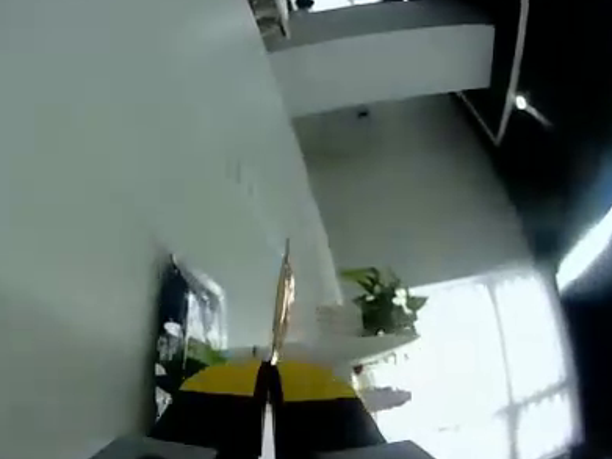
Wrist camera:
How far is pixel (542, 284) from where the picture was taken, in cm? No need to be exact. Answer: approximately 228 cm
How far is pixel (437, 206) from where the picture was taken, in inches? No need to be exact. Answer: approximately 111 in
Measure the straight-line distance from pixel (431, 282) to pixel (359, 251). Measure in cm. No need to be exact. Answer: approximately 66 cm
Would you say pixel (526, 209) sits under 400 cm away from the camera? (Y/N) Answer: Y
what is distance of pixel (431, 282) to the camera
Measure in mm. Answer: approximately 2518 mm
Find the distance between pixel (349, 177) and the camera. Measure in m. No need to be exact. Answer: approximately 3.10 m
